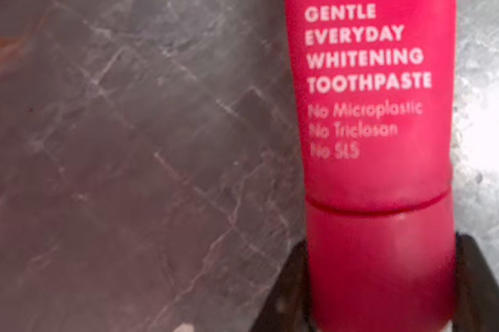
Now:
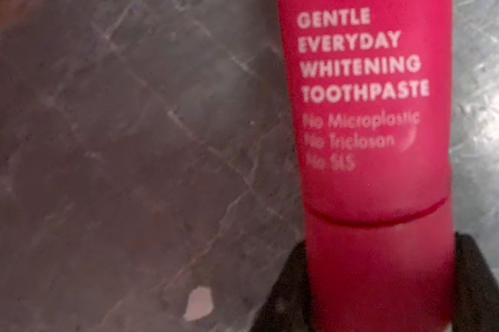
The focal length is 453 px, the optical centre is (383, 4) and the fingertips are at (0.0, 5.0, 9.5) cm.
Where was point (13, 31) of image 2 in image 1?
[3, 76]
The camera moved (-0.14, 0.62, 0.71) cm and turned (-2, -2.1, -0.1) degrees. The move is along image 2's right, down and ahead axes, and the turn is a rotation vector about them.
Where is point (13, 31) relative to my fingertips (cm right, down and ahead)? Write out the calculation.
In image 1: (3, 76)
Lens distortion: small, but non-square pixels can throw off triangulation
Estimated depth: about 9.9 cm
Right of the camera = (x - centre x) * depth / focal length = (13 - 383) * 9.9 / 453 = -8.1 cm
Down from the camera = (y - centre y) * depth / focal length = (31 - 4) * 9.9 / 453 = 0.6 cm
From the fingertips = (right, down, depth) - fingertips = (-8.1, 0.6, 9.9) - (0.0, 5.0, 9.5) = (-8.1, -4.4, 0.4) cm
Is that point where the fingertips would close? no
